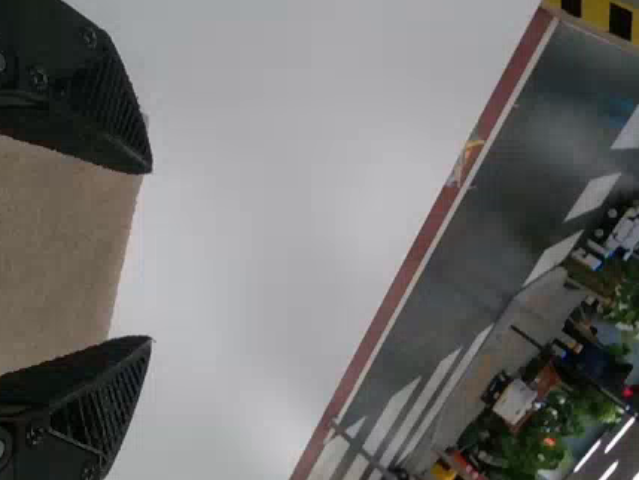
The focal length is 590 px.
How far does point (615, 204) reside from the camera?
359.16 inches

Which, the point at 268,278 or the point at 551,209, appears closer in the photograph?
the point at 268,278

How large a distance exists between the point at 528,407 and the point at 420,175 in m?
9.31

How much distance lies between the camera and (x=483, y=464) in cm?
1076.5

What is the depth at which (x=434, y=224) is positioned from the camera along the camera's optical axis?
3.25 metres

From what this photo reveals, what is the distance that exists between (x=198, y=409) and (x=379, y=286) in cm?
25.6

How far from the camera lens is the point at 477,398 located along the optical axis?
30.113ft

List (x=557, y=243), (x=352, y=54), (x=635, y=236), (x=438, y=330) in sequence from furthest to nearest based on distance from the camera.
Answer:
(x=635, y=236), (x=557, y=243), (x=438, y=330), (x=352, y=54)

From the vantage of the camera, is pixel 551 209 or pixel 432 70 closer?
pixel 432 70

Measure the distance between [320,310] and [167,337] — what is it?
0.21 m

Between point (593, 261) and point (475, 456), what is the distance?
4472mm

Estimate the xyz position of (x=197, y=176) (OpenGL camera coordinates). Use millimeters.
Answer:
(-74, 39, -364)

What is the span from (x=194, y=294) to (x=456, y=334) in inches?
211.13

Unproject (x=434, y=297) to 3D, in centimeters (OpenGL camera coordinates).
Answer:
(82.3, -41.2, -414.3)

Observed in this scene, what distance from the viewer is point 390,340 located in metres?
3.94

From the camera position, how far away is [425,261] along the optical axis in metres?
3.47

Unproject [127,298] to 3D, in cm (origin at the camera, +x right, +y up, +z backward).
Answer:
(-12.3, -3.8, -38.3)

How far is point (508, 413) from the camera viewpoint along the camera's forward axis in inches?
351.97

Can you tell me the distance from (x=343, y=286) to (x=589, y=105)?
170.42 inches

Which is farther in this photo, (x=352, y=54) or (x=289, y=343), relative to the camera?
(x=289, y=343)

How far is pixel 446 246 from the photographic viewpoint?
3.65m

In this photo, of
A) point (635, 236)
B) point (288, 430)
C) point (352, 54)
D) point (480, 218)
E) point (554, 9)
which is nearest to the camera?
point (352, 54)

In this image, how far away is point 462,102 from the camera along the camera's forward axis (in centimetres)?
56.6
